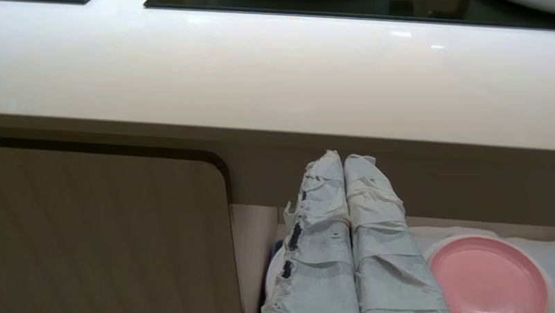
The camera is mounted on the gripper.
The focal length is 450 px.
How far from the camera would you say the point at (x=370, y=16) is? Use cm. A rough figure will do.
63 cm
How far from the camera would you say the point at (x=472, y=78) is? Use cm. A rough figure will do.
49 cm
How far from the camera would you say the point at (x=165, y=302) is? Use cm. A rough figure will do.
59 cm
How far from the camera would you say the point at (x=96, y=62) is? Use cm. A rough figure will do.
52 cm
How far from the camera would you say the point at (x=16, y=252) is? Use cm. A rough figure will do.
57 cm
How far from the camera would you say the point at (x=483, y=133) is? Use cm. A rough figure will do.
41 cm
